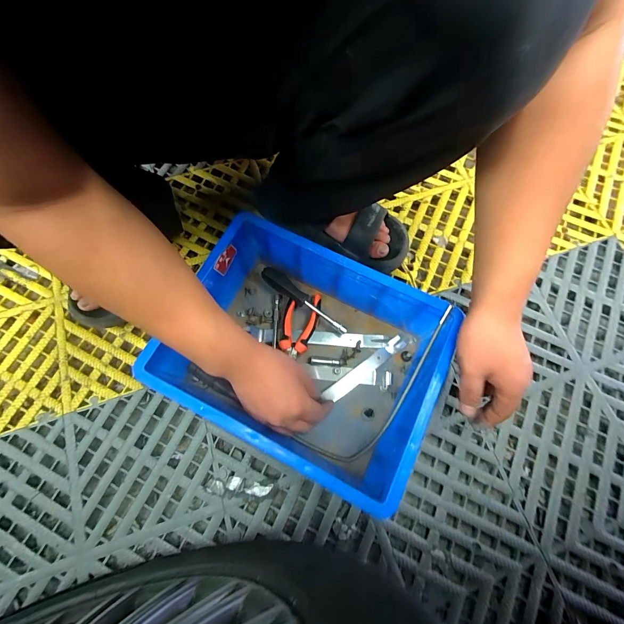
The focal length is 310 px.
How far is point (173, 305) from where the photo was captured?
30.1 centimetres

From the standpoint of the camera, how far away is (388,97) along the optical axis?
0.181 m

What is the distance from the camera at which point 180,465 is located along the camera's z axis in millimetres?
452

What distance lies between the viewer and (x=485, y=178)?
31.0 centimetres

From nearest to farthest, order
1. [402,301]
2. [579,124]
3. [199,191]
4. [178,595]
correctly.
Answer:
1. [579,124]
2. [178,595]
3. [402,301]
4. [199,191]

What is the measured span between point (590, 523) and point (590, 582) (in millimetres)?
73

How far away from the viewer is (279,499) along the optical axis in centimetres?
46.7

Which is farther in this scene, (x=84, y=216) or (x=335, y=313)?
(x=335, y=313)

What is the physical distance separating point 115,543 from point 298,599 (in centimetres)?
34.2

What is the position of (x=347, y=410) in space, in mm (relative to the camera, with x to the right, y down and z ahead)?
(54, 151, 475)

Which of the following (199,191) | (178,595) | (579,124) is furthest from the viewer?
(199,191)

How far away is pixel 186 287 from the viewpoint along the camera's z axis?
0.314m

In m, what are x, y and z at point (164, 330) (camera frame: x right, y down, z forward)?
(-0.142, 0.018, 0.298)

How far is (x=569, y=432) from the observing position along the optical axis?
0.482m

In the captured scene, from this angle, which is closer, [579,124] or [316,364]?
[579,124]

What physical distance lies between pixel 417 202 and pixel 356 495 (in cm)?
52.3

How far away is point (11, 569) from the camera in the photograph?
1.388 feet

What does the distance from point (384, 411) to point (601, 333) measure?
1.333 ft

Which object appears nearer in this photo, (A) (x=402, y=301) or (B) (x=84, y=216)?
(B) (x=84, y=216)

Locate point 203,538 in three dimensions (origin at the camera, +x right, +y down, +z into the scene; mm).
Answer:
(-151, 315, 429)

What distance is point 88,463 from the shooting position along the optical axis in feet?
1.503

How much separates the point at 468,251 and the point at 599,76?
358 mm

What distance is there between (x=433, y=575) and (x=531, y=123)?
54.0 centimetres
